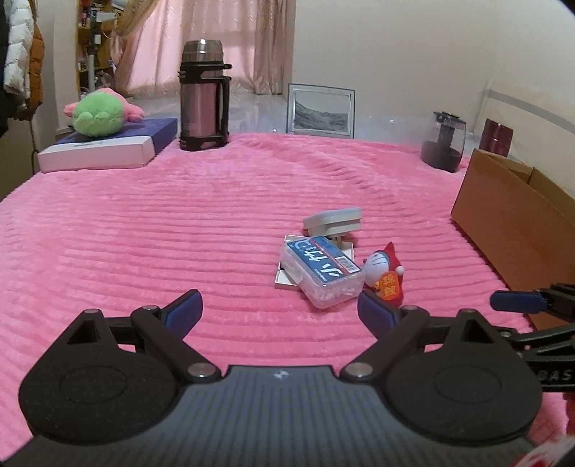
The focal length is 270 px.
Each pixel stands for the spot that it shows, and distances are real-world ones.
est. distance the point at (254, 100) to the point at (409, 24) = 44 inches
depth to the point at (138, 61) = 64 inches
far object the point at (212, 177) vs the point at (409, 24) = the point at (409, 24)
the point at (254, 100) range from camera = 66 inches
